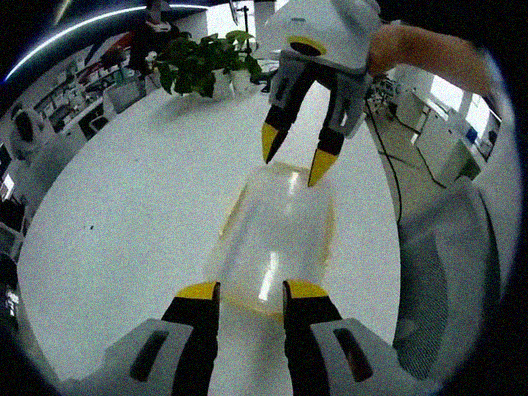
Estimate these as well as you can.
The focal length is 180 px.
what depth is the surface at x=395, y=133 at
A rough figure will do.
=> It's roughly 200 centimetres from the lens.
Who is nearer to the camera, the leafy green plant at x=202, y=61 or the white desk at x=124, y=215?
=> Looks like the white desk.
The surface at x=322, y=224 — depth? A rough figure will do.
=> Its depth is about 26 centimetres.
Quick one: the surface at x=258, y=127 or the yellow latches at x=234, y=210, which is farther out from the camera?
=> The surface at x=258, y=127, by depth.
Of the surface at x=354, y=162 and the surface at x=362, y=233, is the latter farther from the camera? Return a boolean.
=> false
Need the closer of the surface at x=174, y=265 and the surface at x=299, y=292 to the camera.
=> That's the surface at x=299, y=292.
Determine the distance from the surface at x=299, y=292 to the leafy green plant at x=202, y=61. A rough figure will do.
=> About 63 centimetres, straight-line.
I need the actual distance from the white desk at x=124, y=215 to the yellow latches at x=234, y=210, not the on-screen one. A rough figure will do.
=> About 24 centimetres.
